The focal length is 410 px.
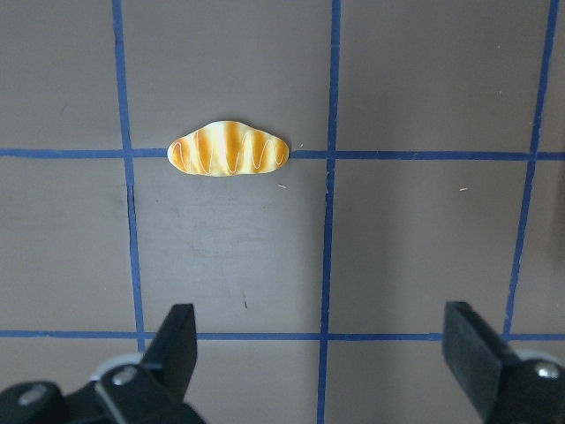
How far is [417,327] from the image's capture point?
539 millimetres

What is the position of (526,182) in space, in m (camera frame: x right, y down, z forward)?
(0.284, -0.034, 0.495)

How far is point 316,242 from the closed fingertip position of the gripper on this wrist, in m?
0.353

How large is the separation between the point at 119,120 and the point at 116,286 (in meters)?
0.207

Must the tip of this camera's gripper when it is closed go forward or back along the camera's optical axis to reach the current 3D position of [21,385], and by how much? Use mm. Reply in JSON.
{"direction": "back", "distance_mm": 66}

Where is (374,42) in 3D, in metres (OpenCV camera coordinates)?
(0.094, -0.186, 0.458)

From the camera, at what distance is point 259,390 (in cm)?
55.9

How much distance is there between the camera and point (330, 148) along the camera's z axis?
19.08 inches

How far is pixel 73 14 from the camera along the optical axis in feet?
1.475

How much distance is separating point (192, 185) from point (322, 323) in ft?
0.792

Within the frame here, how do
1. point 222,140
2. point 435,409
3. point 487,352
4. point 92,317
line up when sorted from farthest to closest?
point 435,409
point 92,317
point 222,140
point 487,352

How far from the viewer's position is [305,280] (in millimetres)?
523

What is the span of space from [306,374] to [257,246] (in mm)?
191

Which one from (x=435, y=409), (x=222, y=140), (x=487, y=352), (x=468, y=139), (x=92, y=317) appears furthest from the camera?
(x=435, y=409)

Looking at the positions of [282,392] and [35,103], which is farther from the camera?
[282,392]

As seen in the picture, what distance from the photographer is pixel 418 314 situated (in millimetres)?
535

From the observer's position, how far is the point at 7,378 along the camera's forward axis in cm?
55.3

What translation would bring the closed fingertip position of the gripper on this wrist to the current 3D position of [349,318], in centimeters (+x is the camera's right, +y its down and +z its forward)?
(6.6, 10.1, 37.6)

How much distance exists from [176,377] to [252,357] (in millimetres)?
454

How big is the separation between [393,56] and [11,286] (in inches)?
21.42

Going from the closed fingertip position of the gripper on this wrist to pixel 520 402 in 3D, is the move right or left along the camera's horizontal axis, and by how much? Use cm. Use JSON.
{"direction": "right", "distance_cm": 3.6}

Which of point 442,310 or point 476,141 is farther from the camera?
point 442,310

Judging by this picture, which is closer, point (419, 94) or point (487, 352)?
point (487, 352)

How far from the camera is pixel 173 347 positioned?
0.115 metres

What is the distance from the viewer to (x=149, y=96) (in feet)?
1.542

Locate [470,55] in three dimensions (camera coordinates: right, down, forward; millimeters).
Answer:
(203, -174, 461)

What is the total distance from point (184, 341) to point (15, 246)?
0.491m
